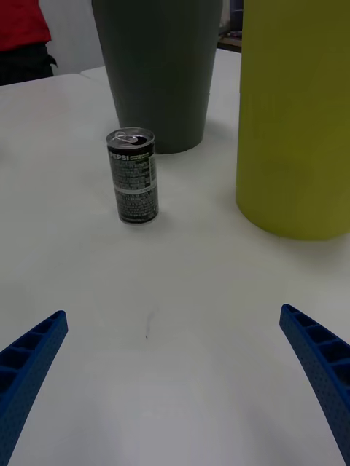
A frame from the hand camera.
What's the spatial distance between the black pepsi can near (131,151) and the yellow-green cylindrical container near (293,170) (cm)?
About 16.2 centimeters, straight-line.

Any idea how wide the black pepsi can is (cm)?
The black pepsi can: about 4.9 centimeters.

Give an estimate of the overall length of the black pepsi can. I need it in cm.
11.0 centimeters, roughly.

